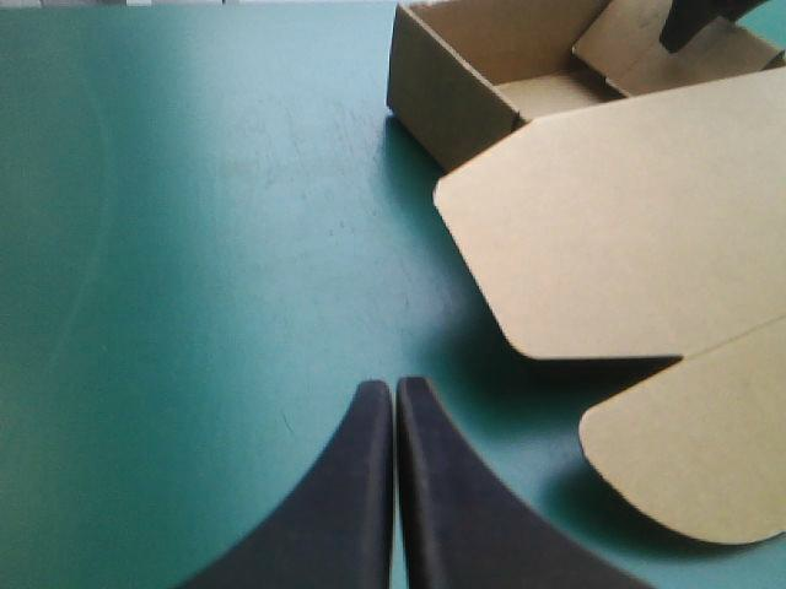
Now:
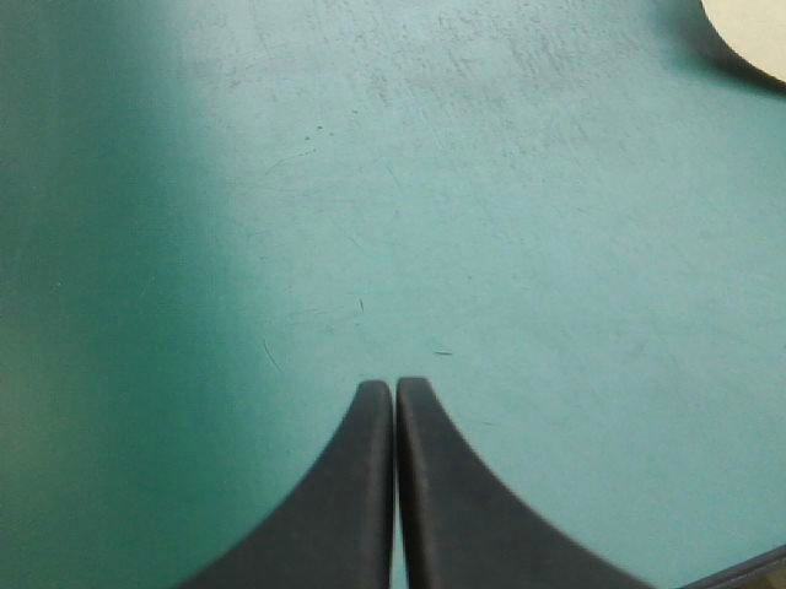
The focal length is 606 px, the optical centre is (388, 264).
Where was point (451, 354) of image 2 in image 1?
hidden
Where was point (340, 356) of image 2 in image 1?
hidden
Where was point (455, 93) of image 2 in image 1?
hidden
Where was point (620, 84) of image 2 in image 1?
hidden
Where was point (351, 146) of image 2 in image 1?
[369, 241]
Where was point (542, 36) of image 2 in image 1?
hidden
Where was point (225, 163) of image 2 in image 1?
[257, 250]
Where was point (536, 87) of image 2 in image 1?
hidden
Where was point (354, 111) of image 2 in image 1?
[373, 209]
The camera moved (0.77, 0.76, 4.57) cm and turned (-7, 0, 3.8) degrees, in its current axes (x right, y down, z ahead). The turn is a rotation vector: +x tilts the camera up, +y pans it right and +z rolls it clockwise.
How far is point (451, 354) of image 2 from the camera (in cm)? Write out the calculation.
Same point in image 1: hidden, so can't triangulate
Depth by eye ≈ 30.8 cm
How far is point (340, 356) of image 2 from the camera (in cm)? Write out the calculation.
Same point in image 1: hidden, so can't triangulate
Depth by eye ≈ 30.5 cm
